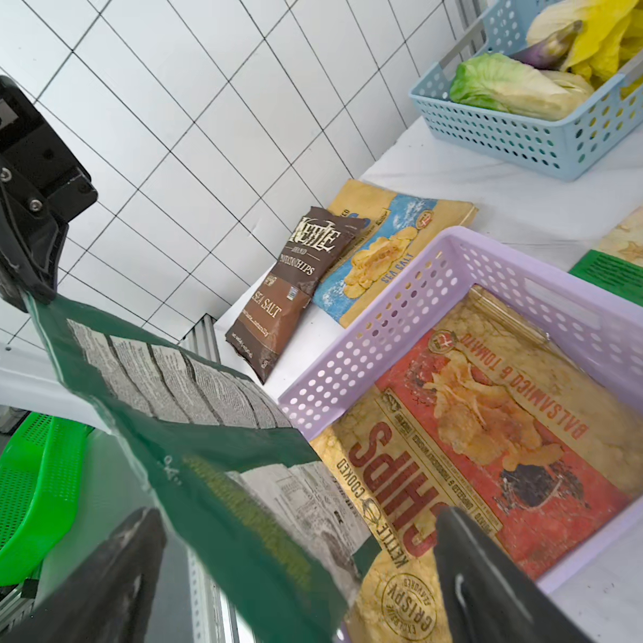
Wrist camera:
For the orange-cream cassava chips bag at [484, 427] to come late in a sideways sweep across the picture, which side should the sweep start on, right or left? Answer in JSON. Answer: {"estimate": "left"}
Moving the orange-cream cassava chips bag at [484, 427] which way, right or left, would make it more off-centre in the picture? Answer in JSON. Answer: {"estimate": "right"}
